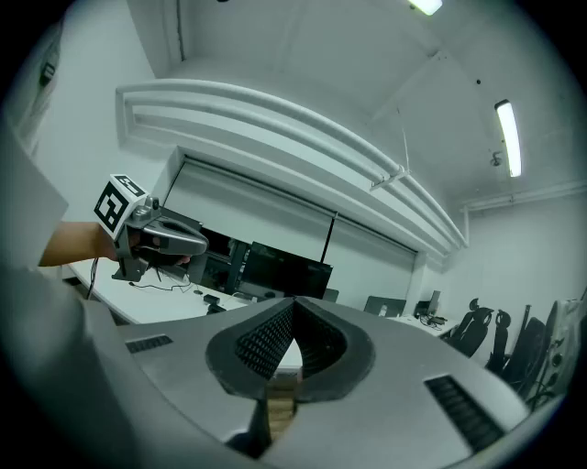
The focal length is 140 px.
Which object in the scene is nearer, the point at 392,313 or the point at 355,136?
the point at 355,136

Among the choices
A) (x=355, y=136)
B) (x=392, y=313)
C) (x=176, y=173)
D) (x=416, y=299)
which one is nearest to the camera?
(x=355, y=136)

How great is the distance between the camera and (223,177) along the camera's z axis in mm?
1293

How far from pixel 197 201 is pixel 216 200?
0.671ft

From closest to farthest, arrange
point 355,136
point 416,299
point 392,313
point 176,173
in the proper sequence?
point 355,136 → point 176,173 → point 392,313 → point 416,299

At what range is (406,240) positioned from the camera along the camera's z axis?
5.484ft

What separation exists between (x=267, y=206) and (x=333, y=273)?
103.0 centimetres

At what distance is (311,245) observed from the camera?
1471 millimetres

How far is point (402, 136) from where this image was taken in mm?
1539

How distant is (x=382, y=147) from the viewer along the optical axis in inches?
61.80

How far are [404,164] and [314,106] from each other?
1.562 metres

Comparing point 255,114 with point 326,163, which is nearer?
point 255,114

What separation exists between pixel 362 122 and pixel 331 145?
1182 millimetres

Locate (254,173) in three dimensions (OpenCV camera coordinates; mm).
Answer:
(-377, -549, 1228)

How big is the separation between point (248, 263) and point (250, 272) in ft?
0.215

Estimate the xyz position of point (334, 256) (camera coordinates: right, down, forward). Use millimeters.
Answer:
(450, 286, 1525)

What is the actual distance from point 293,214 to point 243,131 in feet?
3.049

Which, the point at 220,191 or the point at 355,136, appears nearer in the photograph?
the point at 355,136

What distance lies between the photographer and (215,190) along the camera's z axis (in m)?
1.265

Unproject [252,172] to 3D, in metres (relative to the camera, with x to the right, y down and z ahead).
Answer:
(-0.393, -0.556, 1.218)

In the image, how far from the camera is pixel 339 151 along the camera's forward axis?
970 mm

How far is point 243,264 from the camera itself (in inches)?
50.87

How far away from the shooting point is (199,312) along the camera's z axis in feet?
1.972
